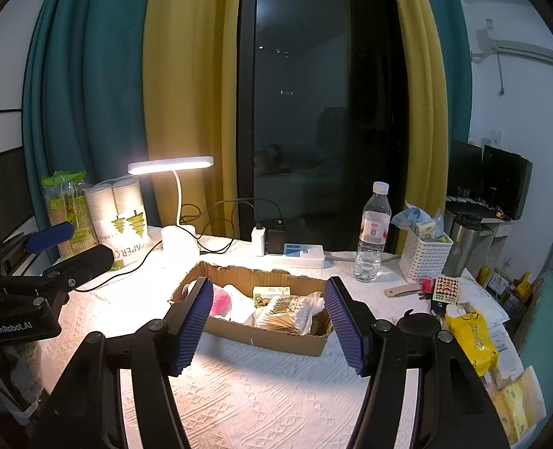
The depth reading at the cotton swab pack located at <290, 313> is 30.7 cm.
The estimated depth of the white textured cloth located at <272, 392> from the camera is 25.8 cm.
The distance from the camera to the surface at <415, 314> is 32.9 cm.
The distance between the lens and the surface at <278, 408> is 23.3 cm.
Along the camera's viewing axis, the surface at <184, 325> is 8.3 cm out.
